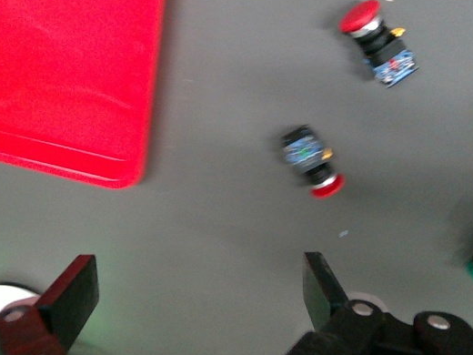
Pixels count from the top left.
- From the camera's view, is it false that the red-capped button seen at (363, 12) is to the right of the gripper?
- no
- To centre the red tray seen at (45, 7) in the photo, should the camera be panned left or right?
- left
